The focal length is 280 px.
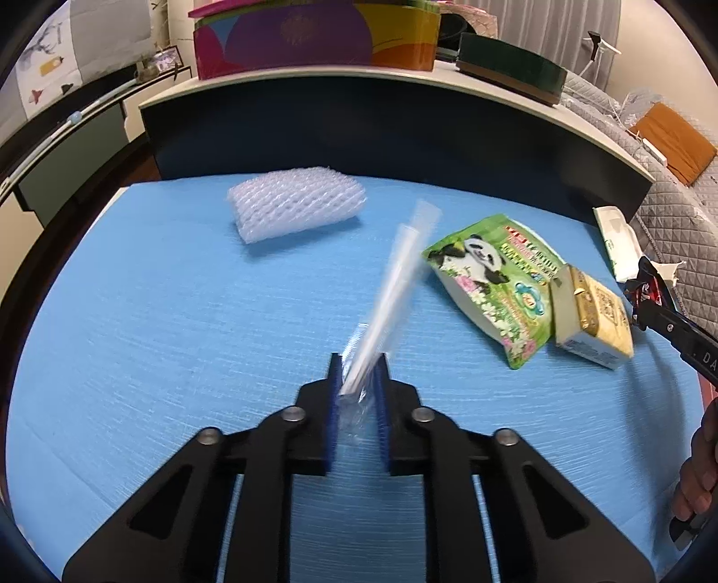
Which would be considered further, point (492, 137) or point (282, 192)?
point (492, 137)

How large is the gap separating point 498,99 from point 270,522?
0.27m

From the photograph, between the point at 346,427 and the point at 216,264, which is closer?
the point at 346,427

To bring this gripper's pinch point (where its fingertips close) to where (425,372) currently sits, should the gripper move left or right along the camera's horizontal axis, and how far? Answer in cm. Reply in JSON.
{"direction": "right", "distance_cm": 3.4}

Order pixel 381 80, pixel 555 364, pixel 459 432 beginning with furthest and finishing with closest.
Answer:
1. pixel 381 80
2. pixel 555 364
3. pixel 459 432

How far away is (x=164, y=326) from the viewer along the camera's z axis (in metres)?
0.14

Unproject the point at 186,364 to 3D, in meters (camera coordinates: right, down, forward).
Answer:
(-0.094, 0.039, 0.125)

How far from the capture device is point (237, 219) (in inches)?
6.28

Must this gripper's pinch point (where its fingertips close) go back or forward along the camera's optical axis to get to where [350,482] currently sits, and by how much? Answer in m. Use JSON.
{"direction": "back", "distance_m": 0.030}

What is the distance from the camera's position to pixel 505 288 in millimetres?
152

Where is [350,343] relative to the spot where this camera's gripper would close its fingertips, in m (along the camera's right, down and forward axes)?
(-0.004, -0.008, 0.011)

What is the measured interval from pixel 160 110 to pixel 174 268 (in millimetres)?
177

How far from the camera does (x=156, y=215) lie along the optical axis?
196 mm

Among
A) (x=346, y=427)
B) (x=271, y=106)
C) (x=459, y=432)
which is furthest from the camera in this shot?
(x=271, y=106)

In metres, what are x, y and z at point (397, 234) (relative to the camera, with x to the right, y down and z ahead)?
(0.027, -0.041, 0.192)

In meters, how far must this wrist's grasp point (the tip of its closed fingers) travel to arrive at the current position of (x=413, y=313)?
0.04

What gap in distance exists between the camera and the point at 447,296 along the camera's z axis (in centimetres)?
16.3

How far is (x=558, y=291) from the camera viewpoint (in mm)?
146

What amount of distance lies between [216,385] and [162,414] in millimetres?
38

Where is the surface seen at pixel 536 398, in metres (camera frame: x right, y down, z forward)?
(0.100, 0.060, 0.124)

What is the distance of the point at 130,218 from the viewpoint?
0.20 m

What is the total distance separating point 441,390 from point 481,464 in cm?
6.7

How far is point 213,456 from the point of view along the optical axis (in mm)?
55

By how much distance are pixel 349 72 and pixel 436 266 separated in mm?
162

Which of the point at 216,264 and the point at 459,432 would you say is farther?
the point at 216,264

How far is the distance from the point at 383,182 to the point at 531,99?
0.21 meters

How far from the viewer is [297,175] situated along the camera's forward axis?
0.18 metres
